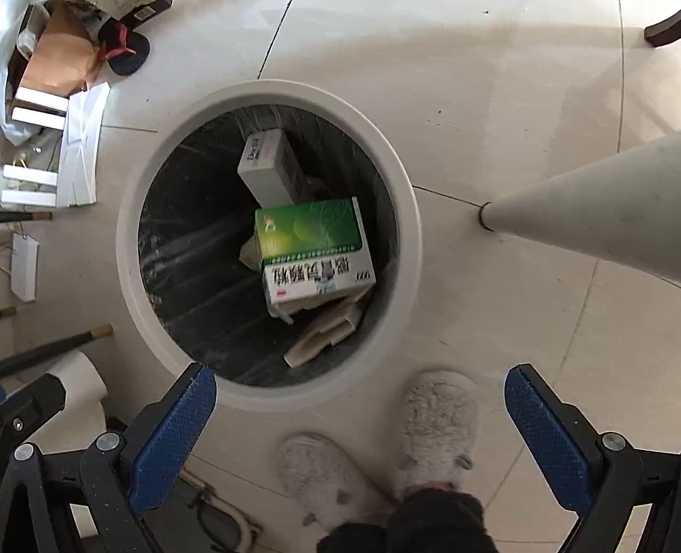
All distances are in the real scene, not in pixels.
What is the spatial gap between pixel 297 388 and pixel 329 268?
0.09m

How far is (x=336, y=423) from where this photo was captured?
1.739ft

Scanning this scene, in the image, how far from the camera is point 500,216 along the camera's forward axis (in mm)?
355

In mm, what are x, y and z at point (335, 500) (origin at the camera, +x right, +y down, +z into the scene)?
(-12, 345, 458)

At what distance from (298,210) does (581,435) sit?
236 millimetres

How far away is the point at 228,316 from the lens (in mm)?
342

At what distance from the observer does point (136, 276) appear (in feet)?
0.89

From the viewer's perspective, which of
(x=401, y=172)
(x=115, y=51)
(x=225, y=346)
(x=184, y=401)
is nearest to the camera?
(x=184, y=401)

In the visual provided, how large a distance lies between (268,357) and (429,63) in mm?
456

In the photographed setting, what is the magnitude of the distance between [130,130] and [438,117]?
0.56m

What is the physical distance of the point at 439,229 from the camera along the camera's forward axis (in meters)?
0.47

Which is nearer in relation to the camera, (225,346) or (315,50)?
(225,346)

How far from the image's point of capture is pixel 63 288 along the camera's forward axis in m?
0.62

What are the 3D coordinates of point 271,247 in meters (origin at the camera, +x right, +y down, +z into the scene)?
(-0.051, -0.021, 0.251)

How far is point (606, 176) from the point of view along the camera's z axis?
0.458 ft

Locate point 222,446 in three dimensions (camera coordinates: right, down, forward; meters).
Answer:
(-0.226, 0.322, 0.578)

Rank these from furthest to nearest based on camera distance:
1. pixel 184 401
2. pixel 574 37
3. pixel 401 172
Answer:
pixel 574 37, pixel 401 172, pixel 184 401

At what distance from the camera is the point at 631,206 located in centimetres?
11.6

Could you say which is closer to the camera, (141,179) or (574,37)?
(141,179)

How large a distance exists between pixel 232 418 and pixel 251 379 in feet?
1.18

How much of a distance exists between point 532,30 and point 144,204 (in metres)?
0.60

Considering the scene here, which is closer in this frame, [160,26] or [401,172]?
[401,172]

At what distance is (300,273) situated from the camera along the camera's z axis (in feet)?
0.83
